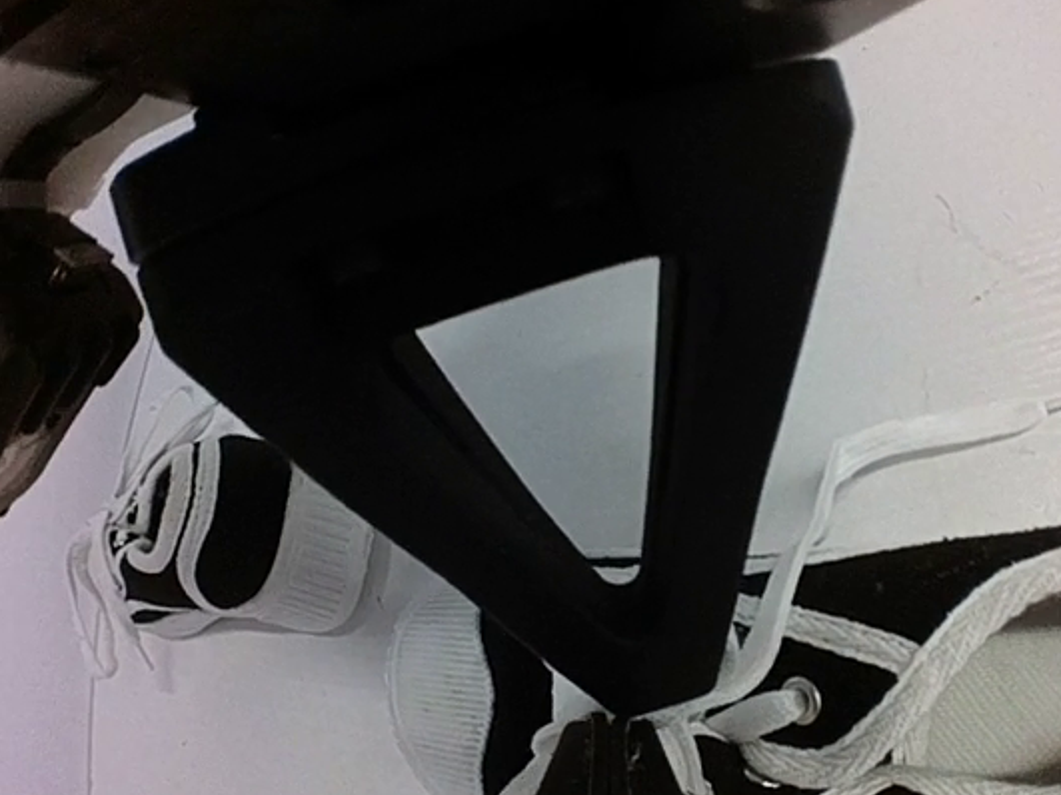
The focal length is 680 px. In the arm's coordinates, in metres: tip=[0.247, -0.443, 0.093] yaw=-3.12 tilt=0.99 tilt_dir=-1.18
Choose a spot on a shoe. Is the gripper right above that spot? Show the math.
Shoe: at (214, 530)
Going straight down, the gripper lands at: (779, 721)
Gap right in the image ≈ -0.166 m
Gap up in the image ≈ 0.054 m
Image right, in the arm's axes = (cos(yaw), sin(yaw)) = (cos(-3.12), sin(-3.12)) = (-1.000, -0.022)
Image up, in the arm's axes = (-sin(yaw), cos(yaw)) = (0.022, -1.000)
Move = gap right · image right + gap up · image up = -0.166 · (-1.000, -0.022) + 0.054 · (0.022, -1.000) = (0.167, -0.050) m
Target = tip + move = (0.247, -0.443) + (0.167, -0.050) = (0.414, -0.493) m
Distance to move = √(0.167² + (-0.050)²) = 0.174 m
Lined up (within 0.02 m)? 0.174 ≥ 0.02, so no
